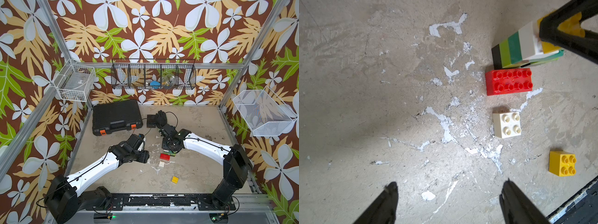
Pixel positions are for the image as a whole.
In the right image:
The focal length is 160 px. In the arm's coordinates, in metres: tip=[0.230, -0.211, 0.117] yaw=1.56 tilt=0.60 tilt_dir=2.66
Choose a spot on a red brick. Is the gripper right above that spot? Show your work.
Red brick: at (508, 82)
Going straight down, the gripper lands at: (428, 150)
Error right in the image ~ 0.108 m
Error up in the image ~ 0.084 m
Image right, in the arm's axes = (cos(yaw), sin(yaw)) = (cos(1.56), sin(1.56)) = (0.011, 1.000)
Image up, in the arm's axes = (-sin(yaw), cos(yaw)) = (-1.000, 0.011)
Move = error right * image right + error up * image up = 0.108 * (0.011, 1.000) + 0.084 * (-1.000, 0.011) = (-0.083, 0.109) m
New position = tip + move = (0.230, -0.211) + (-0.083, 0.109) = (0.147, -0.102) m
Length of the move = sqrt((-0.083)**2 + 0.109**2) = 0.137 m
Lined up (within 0.02 m)? 0.137 >= 0.02, so no
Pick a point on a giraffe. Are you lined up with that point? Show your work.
Giraffe: at (517, 49)
Going straight down, the gripper lands at: (428, 150)
Error right in the image ~ 0.094 m
Error up in the image ~ 0.112 m
Image right, in the arm's axes = (cos(yaw), sin(yaw)) = (cos(1.56), sin(1.56)) = (0.011, 1.000)
Image up, in the arm's axes = (-sin(yaw), cos(yaw)) = (-1.000, 0.011)
Move = error right * image right + error up * image up = 0.094 * (0.011, 1.000) + 0.112 * (-1.000, 0.011) = (-0.111, 0.095) m
New position = tip + move = (0.230, -0.211) + (-0.111, 0.095) = (0.119, -0.116) m
Length of the move = sqrt((-0.111)**2 + 0.095**2) = 0.146 m
Lined up (within 0.02 m)? 0.146 >= 0.02, so no
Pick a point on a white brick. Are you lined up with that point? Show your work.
White brick: at (506, 124)
Going straight down, the gripper lands at: (428, 150)
Error right in the image ~ 0.103 m
Error up in the image ~ 0.029 m
Image right, in the arm's axes = (cos(yaw), sin(yaw)) = (cos(1.56), sin(1.56)) = (0.011, 1.000)
Image up, in the arm's axes = (-sin(yaw), cos(yaw)) = (-1.000, 0.011)
Move = error right * image right + error up * image up = 0.103 * (0.011, 1.000) + 0.029 * (-1.000, 0.011) = (-0.028, 0.103) m
New position = tip + move = (0.230, -0.211) + (-0.028, 0.103) = (0.202, -0.108) m
Length of the move = sqrt((-0.028)**2 + 0.103**2) = 0.107 m
Lined up (within 0.02 m)? 0.107 >= 0.02, so no
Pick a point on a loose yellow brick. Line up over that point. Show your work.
Loose yellow brick: at (562, 163)
Going straight down, the gripper lands at: (428, 150)
Error right in the image ~ 0.203 m
Error up in the image ~ -0.030 m
Image right, in the arm's axes = (cos(yaw), sin(yaw)) = (cos(1.56), sin(1.56)) = (0.011, 1.000)
Image up, in the arm's axes = (-sin(yaw), cos(yaw)) = (-1.000, 0.011)
Move = error right * image right + error up * image up = 0.203 * (0.011, 1.000) + (-0.030) * (-1.000, 0.011) = (0.032, 0.203) m
New position = tip + move = (0.230, -0.211) + (0.032, 0.203) = (0.262, -0.008) m
Length of the move = sqrt(0.032**2 + 0.203**2) = 0.206 m
Already lined up (within 0.02 m)? 0.206 >= 0.02, so no
